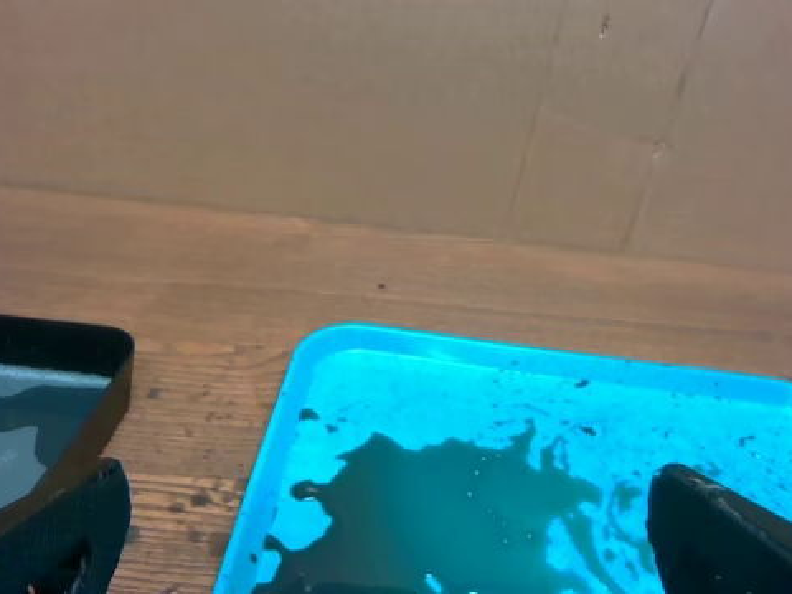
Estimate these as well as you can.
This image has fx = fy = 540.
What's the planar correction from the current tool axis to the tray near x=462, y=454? right by 0.044 m, down by 0.155 m
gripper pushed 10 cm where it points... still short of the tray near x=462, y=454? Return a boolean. true
